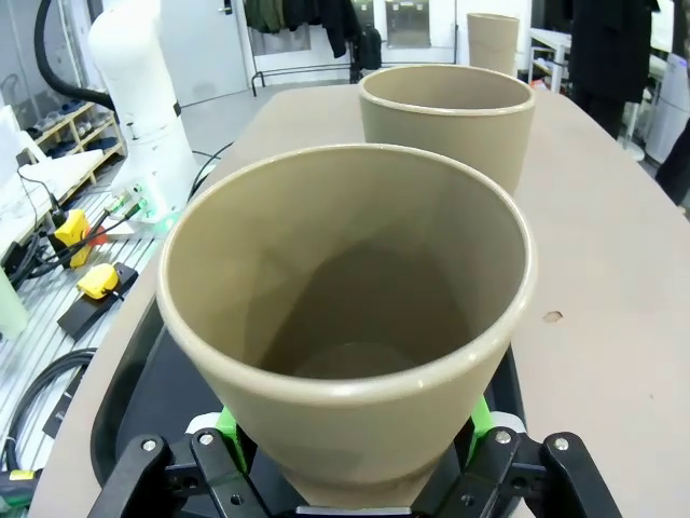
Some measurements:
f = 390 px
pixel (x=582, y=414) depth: 201 mm.
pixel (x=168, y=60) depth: 3369 mm.
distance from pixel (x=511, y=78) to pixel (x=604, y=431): 212 mm.
